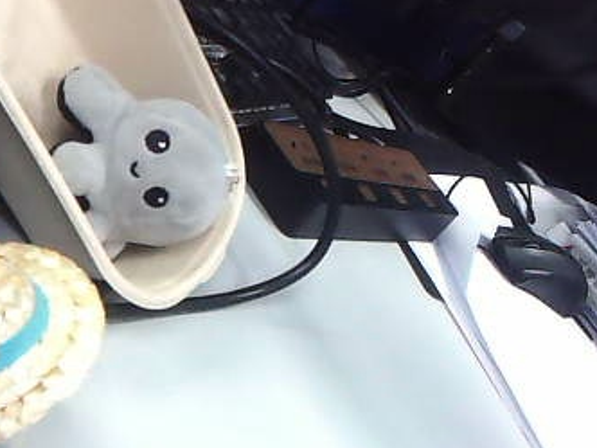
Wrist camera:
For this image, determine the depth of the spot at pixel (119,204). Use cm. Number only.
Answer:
31.0
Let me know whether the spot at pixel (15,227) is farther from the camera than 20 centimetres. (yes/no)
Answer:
Yes
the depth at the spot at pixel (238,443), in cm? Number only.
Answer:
33.3
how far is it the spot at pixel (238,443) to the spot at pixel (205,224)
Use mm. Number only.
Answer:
91
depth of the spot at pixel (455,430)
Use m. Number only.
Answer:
0.462
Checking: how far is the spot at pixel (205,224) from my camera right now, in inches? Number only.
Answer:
12.9
